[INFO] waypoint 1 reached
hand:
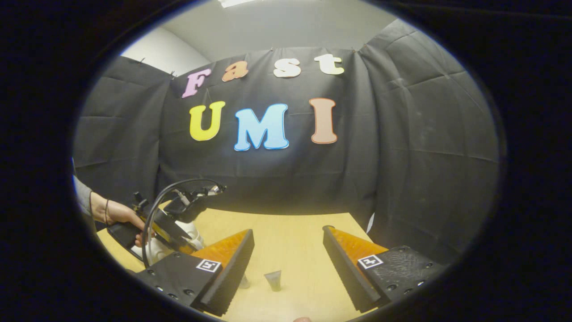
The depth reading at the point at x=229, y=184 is 0.854 meters.
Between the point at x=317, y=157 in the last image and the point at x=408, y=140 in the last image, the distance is 0.540 meters.
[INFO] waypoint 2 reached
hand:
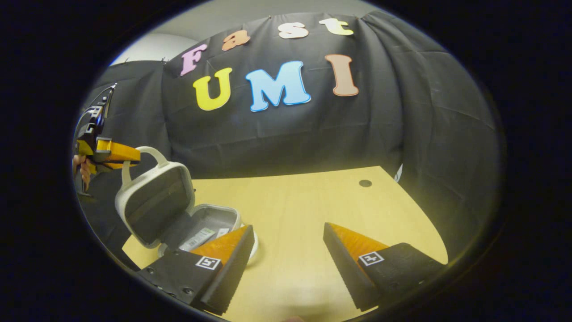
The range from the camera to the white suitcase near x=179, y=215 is 0.333 meters.
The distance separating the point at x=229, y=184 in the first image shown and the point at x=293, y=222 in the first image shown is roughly 0.491 meters.
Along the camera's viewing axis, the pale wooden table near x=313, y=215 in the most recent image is 0.428 meters out.
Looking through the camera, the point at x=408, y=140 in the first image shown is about 0.524 meters away.
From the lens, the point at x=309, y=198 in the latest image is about 0.512 meters away.
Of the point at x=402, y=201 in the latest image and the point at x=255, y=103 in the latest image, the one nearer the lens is the point at x=402, y=201 in the latest image.
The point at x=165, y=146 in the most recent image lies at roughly 0.844 meters from the camera.
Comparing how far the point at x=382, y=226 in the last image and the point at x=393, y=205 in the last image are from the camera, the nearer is the point at x=382, y=226 in the last image.
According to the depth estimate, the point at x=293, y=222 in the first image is 0.604 meters from the camera.
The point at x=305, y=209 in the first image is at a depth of 0.824 meters.
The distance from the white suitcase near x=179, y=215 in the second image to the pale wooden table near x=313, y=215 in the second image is 0.439 meters.
